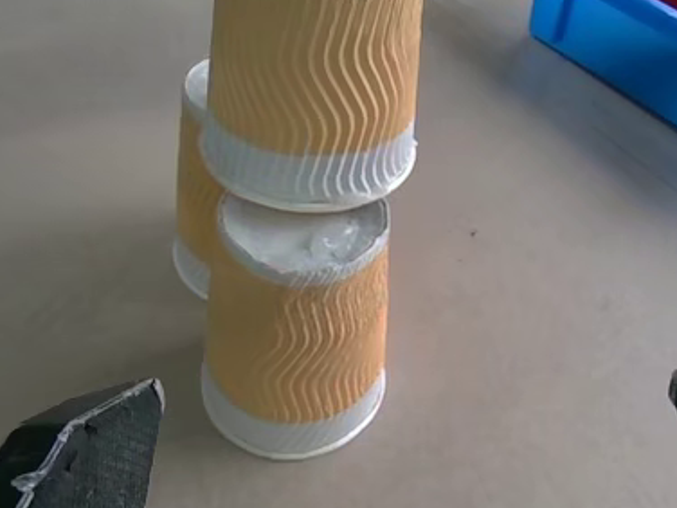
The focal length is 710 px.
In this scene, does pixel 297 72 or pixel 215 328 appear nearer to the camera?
pixel 297 72

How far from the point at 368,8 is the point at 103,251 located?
0.614 feet

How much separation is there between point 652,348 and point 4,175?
0.31 metres

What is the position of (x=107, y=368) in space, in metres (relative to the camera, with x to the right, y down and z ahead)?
(-0.090, 0.045, 0.275)

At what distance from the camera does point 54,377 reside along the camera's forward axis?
270 millimetres

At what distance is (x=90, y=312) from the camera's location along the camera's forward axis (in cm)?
29.5

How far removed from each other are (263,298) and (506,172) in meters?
0.22

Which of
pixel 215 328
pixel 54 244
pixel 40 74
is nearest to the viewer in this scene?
pixel 215 328

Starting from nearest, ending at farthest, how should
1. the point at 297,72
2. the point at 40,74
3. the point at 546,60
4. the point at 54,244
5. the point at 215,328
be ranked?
the point at 297,72 → the point at 215,328 → the point at 54,244 → the point at 40,74 → the point at 546,60

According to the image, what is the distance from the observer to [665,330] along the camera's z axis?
31.8cm

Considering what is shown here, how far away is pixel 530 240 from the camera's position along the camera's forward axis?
1.160ft

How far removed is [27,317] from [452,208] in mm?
205

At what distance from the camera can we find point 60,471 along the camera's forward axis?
0.225 feet

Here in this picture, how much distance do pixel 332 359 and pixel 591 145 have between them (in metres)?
0.26

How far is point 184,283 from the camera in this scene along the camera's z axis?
0.31 metres

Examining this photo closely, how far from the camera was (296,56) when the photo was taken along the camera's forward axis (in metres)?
0.19

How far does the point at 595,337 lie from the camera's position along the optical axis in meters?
0.31

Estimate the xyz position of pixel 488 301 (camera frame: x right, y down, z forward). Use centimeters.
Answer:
(6.8, 2.2, 32.1)

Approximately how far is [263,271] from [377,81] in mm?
62

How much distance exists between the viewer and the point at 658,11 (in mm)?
406

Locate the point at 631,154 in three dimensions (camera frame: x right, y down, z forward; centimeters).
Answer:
(17.0, -5.8, 41.6)

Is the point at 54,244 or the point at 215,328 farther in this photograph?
the point at 54,244

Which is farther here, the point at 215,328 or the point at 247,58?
the point at 215,328
